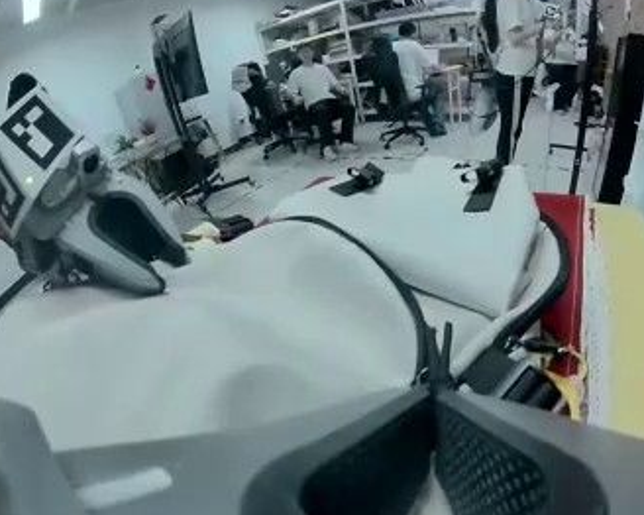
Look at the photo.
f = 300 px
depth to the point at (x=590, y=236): 25 cm
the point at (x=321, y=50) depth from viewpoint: 410 cm
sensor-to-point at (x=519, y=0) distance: 106 cm
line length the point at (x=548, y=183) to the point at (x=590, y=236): 192 cm
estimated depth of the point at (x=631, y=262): 20 cm
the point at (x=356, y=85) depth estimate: 408 cm
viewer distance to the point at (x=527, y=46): 116 cm
